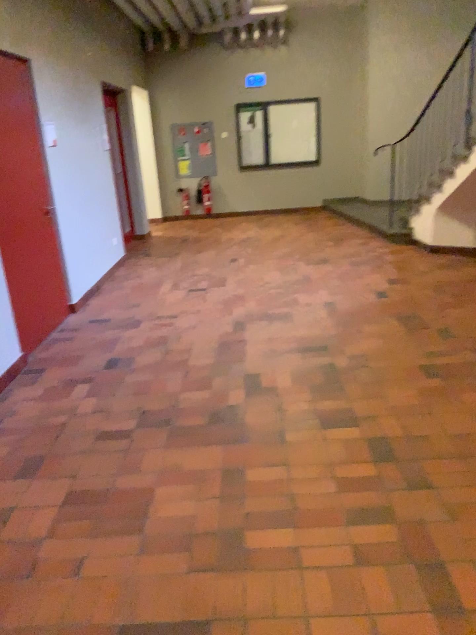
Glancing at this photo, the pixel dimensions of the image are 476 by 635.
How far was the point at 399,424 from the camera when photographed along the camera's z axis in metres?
2.77

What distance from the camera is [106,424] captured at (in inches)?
116

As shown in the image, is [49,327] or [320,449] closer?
[320,449]

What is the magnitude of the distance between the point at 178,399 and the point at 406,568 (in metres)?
1.68

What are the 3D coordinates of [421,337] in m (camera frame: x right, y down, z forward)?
(1.36, 0.20, 3.87)

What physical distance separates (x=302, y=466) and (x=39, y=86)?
4092 mm

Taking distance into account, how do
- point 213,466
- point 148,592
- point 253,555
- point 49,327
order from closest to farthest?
point 148,592 < point 253,555 < point 213,466 < point 49,327

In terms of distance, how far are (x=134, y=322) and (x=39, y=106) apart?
213 cm

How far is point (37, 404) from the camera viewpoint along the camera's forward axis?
10.6ft

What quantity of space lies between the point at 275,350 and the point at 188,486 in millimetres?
1605

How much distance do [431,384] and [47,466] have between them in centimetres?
221

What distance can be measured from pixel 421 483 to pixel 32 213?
3.49m

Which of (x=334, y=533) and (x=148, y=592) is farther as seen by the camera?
(x=334, y=533)

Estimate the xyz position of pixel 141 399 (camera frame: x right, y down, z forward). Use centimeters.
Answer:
(-58, 54, 322)

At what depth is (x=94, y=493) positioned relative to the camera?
2363mm

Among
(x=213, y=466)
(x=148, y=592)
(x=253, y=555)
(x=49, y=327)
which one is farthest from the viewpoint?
(x=49, y=327)

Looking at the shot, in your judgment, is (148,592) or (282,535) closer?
(148,592)

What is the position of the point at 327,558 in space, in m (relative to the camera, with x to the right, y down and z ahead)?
(0.33, 0.91, 1.93)

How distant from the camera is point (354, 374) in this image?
3.36 m

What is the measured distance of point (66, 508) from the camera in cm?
228

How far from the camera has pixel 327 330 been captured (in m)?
4.12

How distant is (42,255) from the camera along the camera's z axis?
171 inches

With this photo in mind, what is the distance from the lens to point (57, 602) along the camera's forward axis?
1812 millimetres
